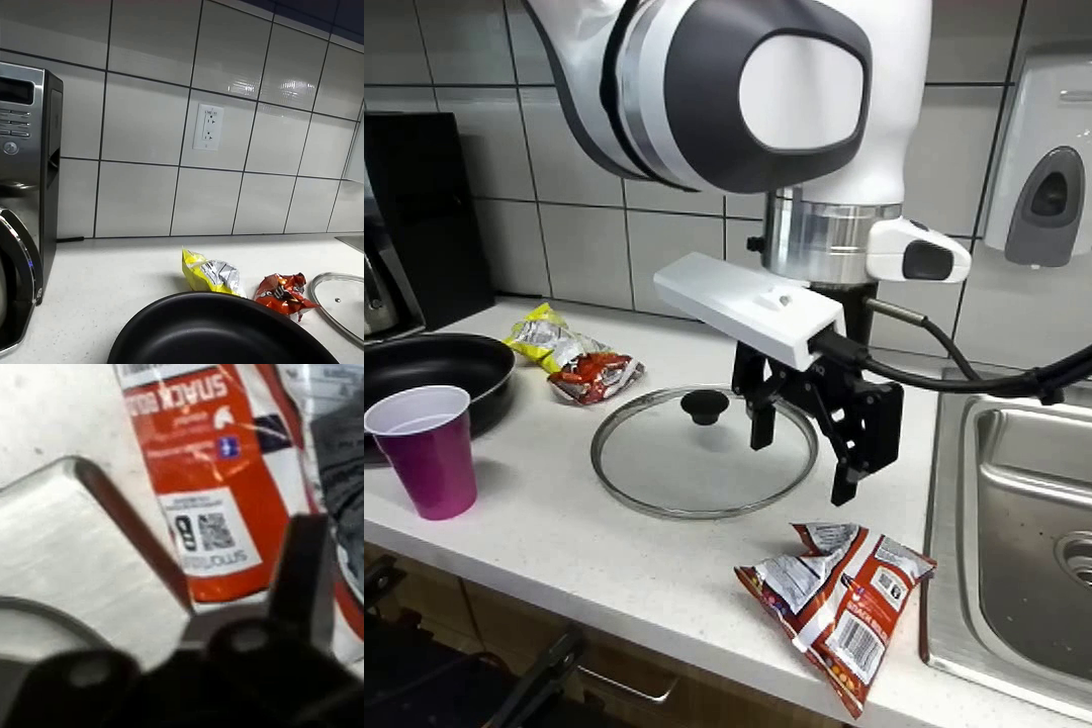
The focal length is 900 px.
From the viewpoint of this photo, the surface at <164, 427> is 24.2 centimetres away.
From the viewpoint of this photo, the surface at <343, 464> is 22.8 centimetres away.
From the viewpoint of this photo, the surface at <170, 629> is 30.2 centimetres away.
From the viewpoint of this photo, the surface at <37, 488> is 29.2 centimetres away.
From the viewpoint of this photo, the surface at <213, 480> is 23.7 centimetres away.
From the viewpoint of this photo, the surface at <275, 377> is 20.7 centimetres away.
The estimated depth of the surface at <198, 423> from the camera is 23.5 centimetres.
